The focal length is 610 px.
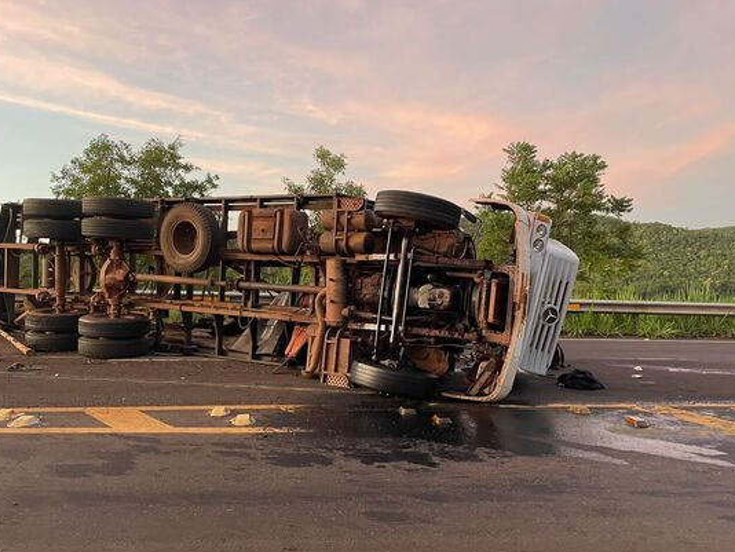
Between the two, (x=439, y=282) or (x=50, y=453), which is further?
(x=439, y=282)

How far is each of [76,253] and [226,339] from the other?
3154 millimetres

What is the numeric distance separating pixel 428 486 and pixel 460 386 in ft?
10.4

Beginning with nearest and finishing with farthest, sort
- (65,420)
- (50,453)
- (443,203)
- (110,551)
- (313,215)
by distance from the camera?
(110,551), (50,453), (65,420), (443,203), (313,215)

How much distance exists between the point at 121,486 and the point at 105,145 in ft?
67.9

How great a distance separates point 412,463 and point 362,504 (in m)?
0.84

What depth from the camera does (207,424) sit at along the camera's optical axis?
17.0 ft

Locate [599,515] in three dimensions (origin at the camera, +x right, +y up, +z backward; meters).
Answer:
(1.35, -1.39, -3.46)

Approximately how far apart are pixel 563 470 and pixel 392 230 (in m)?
3.27

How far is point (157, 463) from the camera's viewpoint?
4192 millimetres

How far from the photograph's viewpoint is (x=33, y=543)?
3.02 metres

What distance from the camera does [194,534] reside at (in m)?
3.14

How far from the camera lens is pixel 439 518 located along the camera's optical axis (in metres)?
3.39

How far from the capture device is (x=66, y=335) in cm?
887

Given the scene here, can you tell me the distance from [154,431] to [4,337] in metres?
6.48

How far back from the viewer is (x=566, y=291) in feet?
21.7

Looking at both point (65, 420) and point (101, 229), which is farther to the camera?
point (101, 229)

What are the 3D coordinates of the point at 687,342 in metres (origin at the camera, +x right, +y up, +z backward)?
(6.71, -1.38, -12.47)

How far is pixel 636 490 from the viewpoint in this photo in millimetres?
3848

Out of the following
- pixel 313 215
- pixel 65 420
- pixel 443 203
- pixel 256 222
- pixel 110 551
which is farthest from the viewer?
pixel 313 215

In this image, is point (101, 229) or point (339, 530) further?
point (101, 229)

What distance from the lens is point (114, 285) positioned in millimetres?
8870

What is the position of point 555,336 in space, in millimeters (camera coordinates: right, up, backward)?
(2054, -662, -6549)
